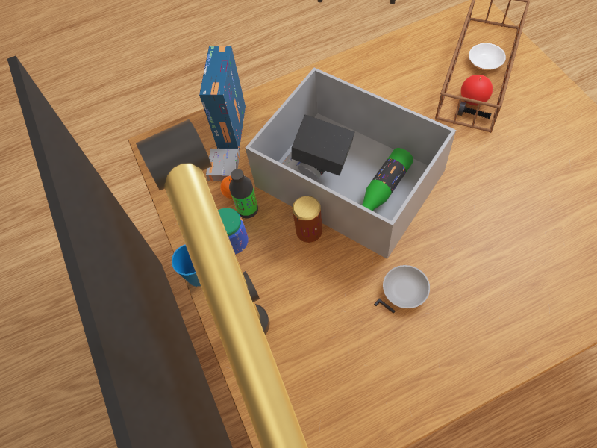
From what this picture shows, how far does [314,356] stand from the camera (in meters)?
1.209

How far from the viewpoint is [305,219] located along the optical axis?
1244mm

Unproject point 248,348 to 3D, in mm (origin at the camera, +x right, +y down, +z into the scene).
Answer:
(-55, 137, 598)

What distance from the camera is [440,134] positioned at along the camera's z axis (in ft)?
4.274

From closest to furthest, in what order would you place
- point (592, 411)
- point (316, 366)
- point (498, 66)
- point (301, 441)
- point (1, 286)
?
1. point (301, 441)
2. point (316, 366)
3. point (498, 66)
4. point (592, 411)
5. point (1, 286)

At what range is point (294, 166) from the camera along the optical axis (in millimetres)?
1387

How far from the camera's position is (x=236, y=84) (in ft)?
4.771

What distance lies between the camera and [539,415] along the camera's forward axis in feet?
5.928

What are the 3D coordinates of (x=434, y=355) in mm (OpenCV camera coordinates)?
(300, 290, 1191)

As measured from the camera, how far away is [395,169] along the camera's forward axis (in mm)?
1361

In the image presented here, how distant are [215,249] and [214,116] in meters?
0.830

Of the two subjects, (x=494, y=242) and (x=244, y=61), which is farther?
(x=244, y=61)

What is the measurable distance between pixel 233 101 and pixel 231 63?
95 millimetres

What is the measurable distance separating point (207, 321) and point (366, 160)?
1.933 feet

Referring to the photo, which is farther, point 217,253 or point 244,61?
point 244,61

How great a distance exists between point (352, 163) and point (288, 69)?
4.448 ft

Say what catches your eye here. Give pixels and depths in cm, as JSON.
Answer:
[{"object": "bowl", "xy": [406, 287], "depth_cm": 126.8}, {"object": "can", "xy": [307, 219], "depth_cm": 124.3}, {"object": "bolt", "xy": [472, 111], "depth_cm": 147.9}, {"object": "box", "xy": [223, 97], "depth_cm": 131.0}]

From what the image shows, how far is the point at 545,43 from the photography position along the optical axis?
2.608m
